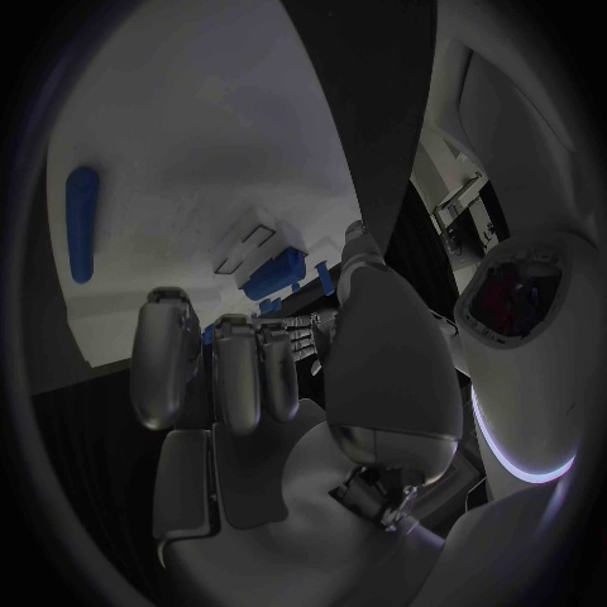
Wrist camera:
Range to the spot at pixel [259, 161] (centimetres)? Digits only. 7.9
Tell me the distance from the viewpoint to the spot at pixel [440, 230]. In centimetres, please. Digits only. 101.8
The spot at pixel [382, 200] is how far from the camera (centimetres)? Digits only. 19.1
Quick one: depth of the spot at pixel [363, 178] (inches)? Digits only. 5.4
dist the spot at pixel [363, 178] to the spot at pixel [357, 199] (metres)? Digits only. 0.028
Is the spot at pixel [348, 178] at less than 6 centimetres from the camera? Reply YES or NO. NO.
